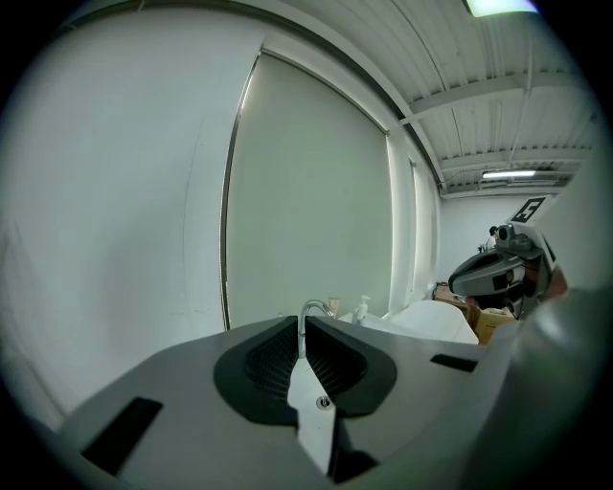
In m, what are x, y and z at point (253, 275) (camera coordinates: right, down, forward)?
(-0.216, 0.123, 0.562)

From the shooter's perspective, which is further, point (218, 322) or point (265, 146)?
point (265, 146)

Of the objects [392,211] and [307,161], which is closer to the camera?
[307,161]

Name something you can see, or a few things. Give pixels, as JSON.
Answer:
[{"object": "distant faucet", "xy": [303, 325]}]

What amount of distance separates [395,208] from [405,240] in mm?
341

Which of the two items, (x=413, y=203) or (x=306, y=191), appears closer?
(x=306, y=191)

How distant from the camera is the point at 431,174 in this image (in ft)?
7.177

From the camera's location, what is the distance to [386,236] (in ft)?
3.937

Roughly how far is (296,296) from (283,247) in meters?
0.249

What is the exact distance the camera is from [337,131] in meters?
0.836

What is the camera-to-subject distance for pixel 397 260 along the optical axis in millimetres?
1284

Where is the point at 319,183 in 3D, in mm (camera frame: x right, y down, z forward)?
(71, -337, 749)

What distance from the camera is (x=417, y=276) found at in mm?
1622

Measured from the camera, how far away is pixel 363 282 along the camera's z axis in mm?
1004

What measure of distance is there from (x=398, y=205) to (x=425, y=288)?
144.4cm

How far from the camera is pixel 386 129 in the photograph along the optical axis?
1261mm

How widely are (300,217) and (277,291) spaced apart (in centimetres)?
35.9

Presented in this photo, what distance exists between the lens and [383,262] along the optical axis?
1.180 m
